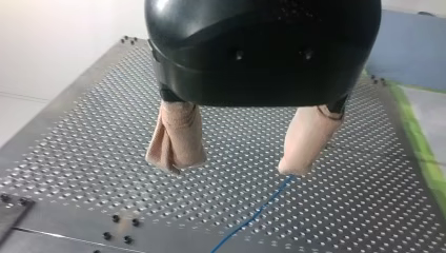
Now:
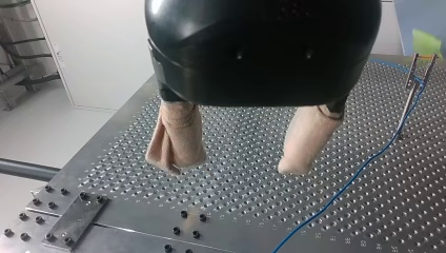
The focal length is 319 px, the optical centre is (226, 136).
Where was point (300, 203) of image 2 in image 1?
[233, 208]
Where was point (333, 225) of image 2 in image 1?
[262, 228]
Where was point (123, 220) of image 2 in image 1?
[48, 225]
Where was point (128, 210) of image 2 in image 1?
[55, 214]
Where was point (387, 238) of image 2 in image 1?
[309, 241]
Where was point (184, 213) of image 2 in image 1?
[116, 217]
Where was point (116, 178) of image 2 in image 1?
[42, 179]
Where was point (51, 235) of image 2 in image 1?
out of view
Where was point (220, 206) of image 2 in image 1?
[154, 210]
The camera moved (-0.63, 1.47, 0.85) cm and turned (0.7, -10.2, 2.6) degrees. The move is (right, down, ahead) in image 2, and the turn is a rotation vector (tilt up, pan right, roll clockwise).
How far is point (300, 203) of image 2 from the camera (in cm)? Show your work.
In image 1: (233, 208)
Lens distortion: small
With the camera's turn undone = (233, 208) rotated by (-0.7, 10.2, -2.6) degrees = (294, 212)
Shift in y = 212 - 203 = 9 px, too small to triangulate
Depth ~ 49.4 cm
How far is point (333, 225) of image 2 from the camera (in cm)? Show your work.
In image 1: (262, 228)
Lens distortion: small
With the camera's turn undone = (262, 228) rotated by (-0.7, 10.2, -2.6) degrees = (326, 233)
Shift in y = 233 - 225 = 8 px, too small to triangulate
Depth ~ 46.7 cm
